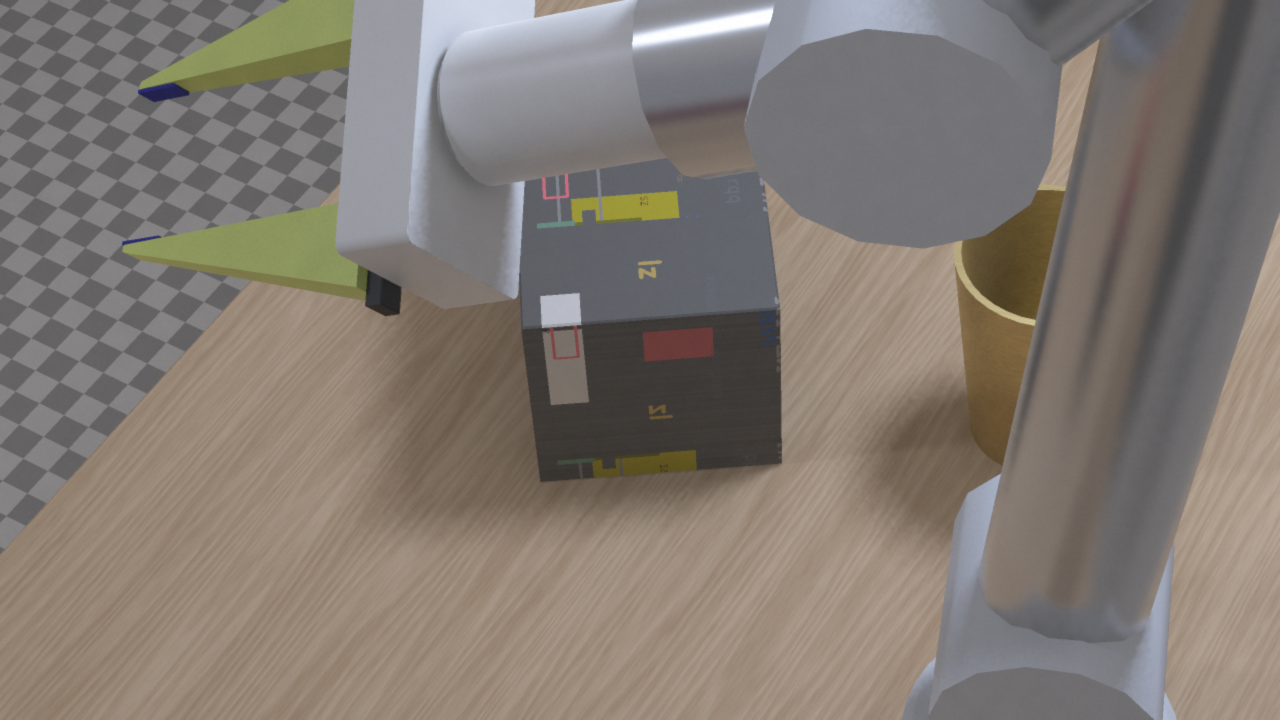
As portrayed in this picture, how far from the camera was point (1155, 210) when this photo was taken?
725 millimetres

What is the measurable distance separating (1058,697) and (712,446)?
25.3cm

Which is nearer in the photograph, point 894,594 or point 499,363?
point 894,594

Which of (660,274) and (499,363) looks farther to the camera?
(499,363)

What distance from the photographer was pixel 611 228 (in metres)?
1.072

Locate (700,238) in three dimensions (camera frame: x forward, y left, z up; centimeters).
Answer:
(106.6, -2.4, 4.9)

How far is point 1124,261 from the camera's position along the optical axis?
0.745 metres

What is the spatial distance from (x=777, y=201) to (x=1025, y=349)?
0.212 m

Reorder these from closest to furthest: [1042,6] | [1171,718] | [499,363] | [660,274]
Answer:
1. [1042,6]
2. [1171,718]
3. [660,274]
4. [499,363]

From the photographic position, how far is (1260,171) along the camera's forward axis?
0.713 meters

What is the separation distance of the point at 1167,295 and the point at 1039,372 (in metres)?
0.069

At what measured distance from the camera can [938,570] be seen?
1077mm

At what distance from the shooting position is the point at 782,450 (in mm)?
1121

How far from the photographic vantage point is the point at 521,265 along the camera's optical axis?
3.482ft

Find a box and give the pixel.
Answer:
(650, 322)

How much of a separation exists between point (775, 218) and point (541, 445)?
181 millimetres

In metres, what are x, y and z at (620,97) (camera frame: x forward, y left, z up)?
(0.727, 0.005, 0.072)

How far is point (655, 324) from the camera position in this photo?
41.06 inches
